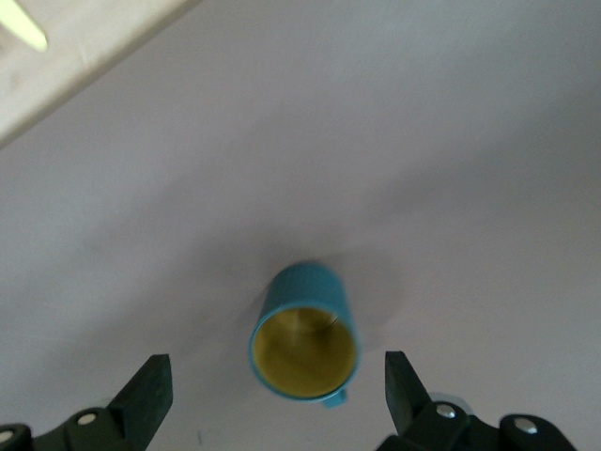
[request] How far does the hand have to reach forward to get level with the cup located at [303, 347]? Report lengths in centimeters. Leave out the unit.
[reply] 14.8
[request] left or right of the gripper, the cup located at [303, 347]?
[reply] right
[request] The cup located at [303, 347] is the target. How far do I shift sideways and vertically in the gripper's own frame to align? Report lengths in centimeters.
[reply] right by 1.3, down by 6.3
